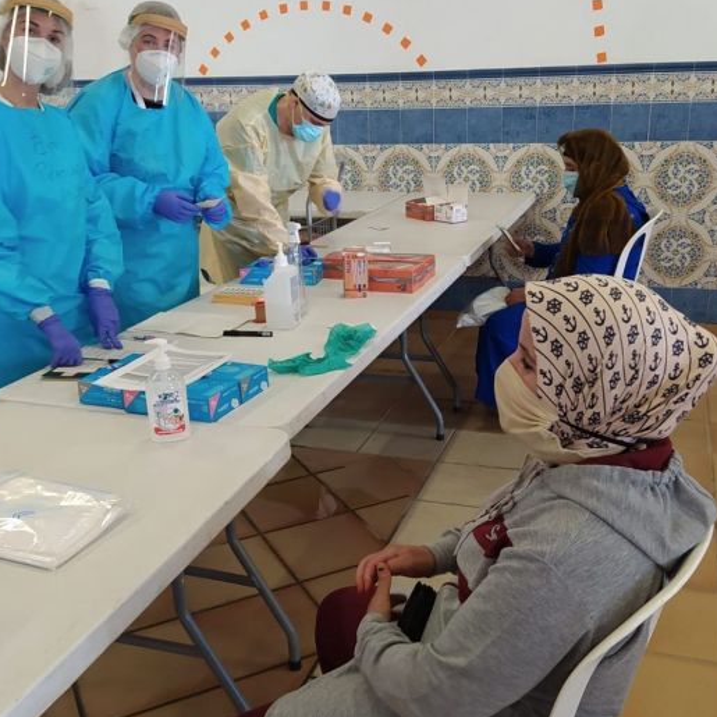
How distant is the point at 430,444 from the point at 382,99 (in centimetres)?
225

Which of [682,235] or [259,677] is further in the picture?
[682,235]

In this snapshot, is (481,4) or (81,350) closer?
(81,350)

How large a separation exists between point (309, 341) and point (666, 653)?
1150 mm

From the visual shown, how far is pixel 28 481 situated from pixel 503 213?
2.86 meters

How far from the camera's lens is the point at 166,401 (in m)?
1.47

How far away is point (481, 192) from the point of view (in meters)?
4.58

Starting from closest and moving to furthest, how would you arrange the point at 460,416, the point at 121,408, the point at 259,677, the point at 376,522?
the point at 121,408, the point at 259,677, the point at 376,522, the point at 460,416

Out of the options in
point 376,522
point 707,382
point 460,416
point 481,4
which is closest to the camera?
point 707,382

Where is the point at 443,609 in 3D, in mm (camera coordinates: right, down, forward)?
(119, 351, 1169)

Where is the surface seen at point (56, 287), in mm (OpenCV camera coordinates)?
(-779, -183, 2176)

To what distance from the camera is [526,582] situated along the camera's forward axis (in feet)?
3.05

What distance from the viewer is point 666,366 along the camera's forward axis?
39.0 inches

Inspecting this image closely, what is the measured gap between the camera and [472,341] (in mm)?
4412

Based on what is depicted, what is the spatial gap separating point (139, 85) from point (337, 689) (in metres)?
2.03

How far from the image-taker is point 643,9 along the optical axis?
4.03 metres

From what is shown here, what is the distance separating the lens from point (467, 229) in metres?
3.44

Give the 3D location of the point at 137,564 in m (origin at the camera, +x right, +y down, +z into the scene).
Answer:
(-0.30, 0.28, 1.13)

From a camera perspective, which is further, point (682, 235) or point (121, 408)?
point (682, 235)

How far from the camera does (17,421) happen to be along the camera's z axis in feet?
5.32

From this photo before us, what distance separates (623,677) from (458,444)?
2226 mm

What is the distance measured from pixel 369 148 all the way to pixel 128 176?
235cm

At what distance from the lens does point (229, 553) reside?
252cm
